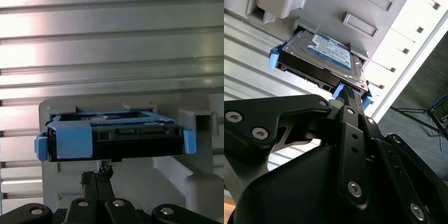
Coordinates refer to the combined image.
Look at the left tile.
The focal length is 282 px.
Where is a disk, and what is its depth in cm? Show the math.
Location: (113, 140)
Endpoints: (36, 138), (194, 134)
Size in pixels = sqrt((194 - 36)**2 + (138 - 134)**2) = 158 px
Actual size ~ 11.2 cm
Distance from the camera = focal length * actual size / size in pixels = 282 * 11.2 / 158 = 20.0 cm
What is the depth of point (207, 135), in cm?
35.6
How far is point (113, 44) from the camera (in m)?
0.364
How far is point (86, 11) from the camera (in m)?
0.365
